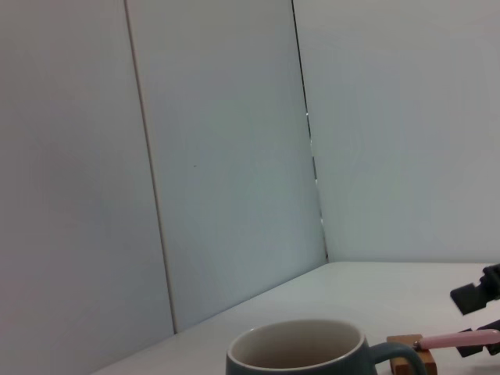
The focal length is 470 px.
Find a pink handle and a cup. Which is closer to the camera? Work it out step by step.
Pink handle: pixel (483, 336), depth ≈ 35.6 cm
Cup: pixel (315, 347), depth ≈ 27.9 cm
Depths: 27.9 < 35.6
Answer: cup
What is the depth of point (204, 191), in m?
0.666
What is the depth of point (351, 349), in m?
0.263
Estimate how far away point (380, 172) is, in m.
0.812
